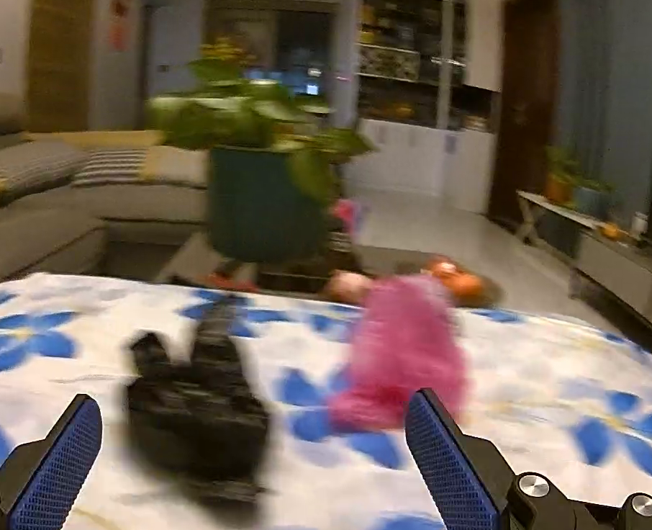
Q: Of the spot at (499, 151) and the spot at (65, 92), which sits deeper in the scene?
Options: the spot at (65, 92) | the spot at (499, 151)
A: the spot at (499, 151)
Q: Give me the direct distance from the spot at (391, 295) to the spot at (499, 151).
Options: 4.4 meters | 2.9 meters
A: 4.4 meters
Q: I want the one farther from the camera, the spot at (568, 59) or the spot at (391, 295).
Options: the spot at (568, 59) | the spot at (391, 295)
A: the spot at (568, 59)
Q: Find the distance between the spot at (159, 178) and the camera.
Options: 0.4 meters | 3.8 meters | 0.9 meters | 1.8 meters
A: 1.8 meters
